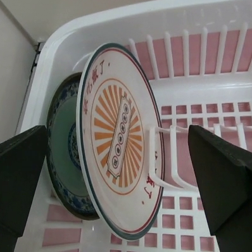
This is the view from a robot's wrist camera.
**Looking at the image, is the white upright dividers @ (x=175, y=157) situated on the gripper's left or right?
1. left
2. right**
2

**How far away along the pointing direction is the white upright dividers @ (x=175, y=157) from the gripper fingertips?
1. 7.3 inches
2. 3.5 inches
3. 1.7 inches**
3

